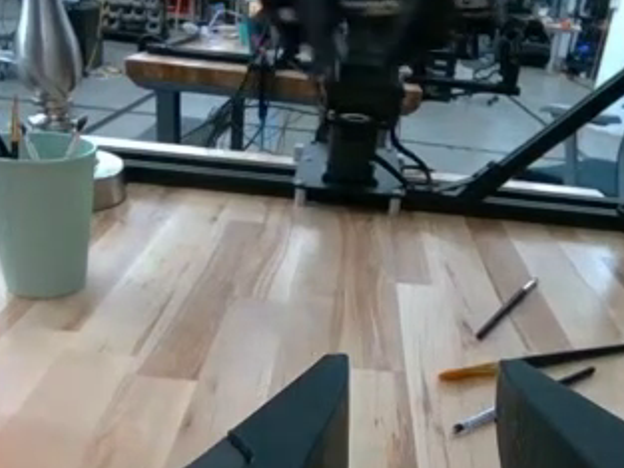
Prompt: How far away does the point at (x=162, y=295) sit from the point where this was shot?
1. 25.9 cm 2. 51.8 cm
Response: 2

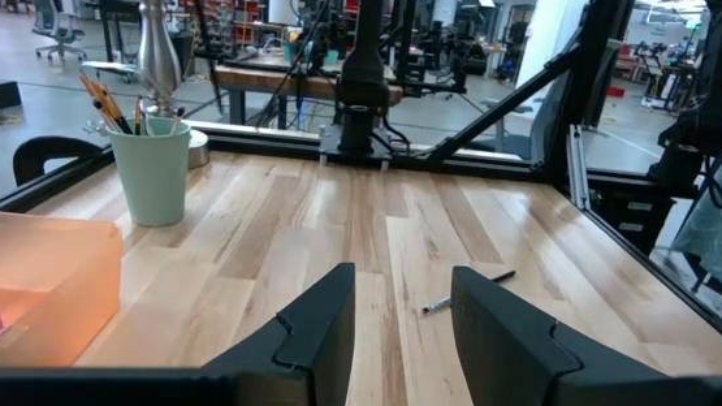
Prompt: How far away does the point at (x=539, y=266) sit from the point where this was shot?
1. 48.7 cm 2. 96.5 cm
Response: 1

